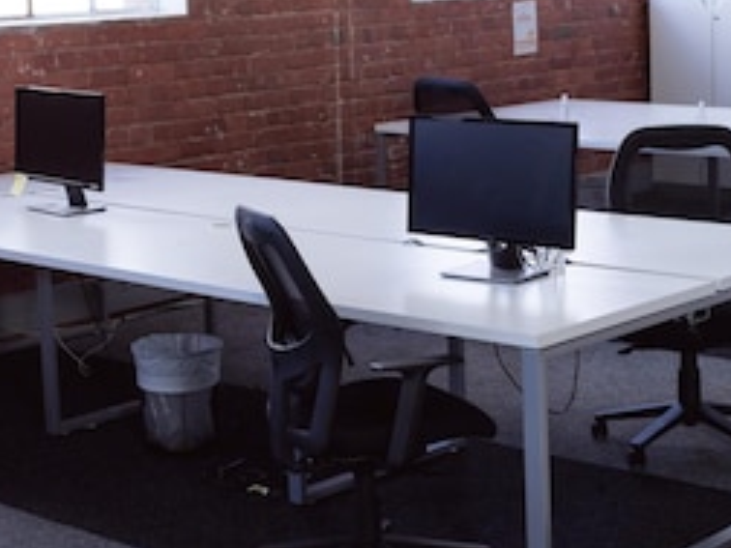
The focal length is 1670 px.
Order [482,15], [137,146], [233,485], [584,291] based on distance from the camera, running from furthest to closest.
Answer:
[482,15] > [137,146] > [233,485] > [584,291]

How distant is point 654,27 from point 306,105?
9.54 feet

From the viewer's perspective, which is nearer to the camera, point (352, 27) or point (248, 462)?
point (248, 462)

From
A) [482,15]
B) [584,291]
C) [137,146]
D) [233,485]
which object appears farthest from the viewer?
[482,15]

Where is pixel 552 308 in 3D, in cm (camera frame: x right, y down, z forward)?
(43, 8, 386)

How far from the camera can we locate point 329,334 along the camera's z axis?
3.72 m

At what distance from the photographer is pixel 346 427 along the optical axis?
3.84 m

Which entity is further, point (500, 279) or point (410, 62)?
point (410, 62)

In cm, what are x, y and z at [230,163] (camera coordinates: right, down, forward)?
(-60, -49, 741)

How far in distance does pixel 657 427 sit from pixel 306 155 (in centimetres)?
315

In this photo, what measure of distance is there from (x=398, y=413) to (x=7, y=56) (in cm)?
336

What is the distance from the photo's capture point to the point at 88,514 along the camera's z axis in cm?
475

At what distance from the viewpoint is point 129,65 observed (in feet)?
22.8

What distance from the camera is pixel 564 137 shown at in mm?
4088

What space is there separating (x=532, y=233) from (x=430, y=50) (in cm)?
424

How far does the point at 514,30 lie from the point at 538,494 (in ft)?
18.0

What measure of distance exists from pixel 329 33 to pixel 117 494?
3.40 metres

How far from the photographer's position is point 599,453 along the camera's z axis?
5096 mm

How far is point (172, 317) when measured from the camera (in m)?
7.09

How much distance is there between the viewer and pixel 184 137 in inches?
284

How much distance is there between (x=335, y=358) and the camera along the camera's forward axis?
374cm

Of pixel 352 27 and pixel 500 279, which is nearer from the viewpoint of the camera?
pixel 500 279

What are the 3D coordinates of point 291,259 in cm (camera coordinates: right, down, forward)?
(-16, -3, 370)
